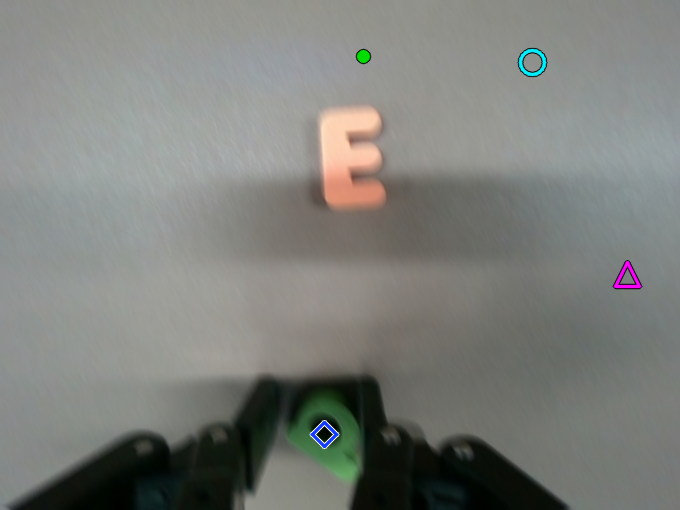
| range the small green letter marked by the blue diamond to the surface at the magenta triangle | 0.127 m |
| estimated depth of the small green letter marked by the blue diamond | 0.153 m |
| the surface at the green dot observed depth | 0.137 m |
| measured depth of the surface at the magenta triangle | 0.151 m |
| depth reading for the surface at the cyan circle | 0.138 m |
